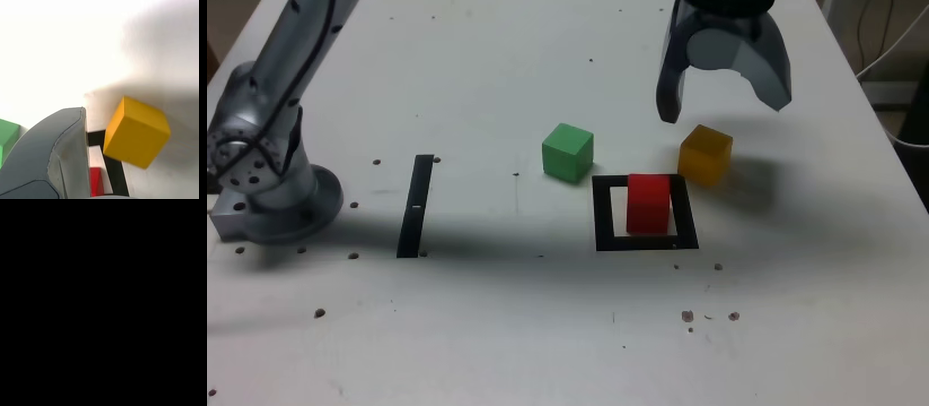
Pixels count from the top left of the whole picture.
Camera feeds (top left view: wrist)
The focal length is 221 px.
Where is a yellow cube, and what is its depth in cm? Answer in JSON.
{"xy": [136, 131], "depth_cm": 17.0}
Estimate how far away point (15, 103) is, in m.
0.219
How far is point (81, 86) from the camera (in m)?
0.199
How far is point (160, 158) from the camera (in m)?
0.227
